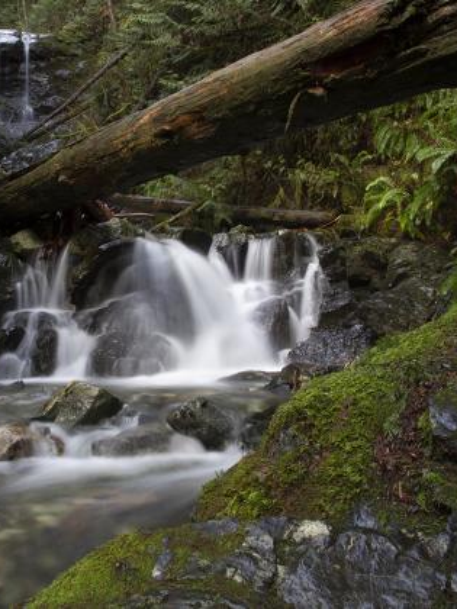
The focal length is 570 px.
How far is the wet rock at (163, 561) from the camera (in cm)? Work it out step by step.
Endpoints: (168, 537), (155, 579)
Physical size ~ 15.9 cm
Apparent size = sqrt((168 - 155)**2 + (579 - 537)**2) = 44 px
Distance = focal length * physical size / apparent size = 570 * 15.9 / 44 = 206.0 cm
